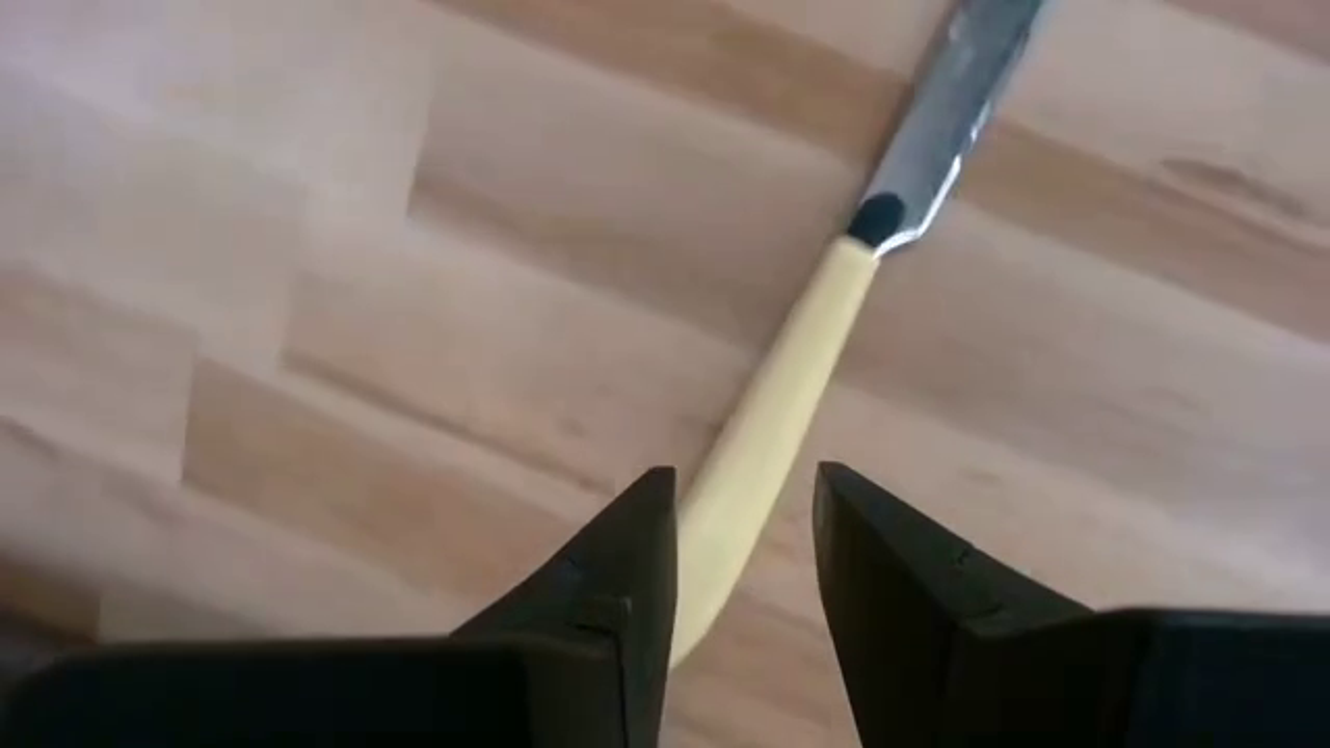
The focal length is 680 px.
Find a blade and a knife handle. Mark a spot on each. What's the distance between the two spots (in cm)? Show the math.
Blade: at (948, 100), depth ≈ 13.7 cm
Knife handle: at (732, 495), depth ≈ 15.9 cm
Offset across the image ≈ 9.5 cm
Depth offset = 15.9 - 13.7 = 2.2 cm
Distance = √(offset across the image² + depth offset²) = √(9.5² + 2.2²) = 9.8 cm
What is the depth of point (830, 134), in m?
0.142
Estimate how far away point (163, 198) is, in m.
0.162
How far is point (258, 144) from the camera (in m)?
0.156
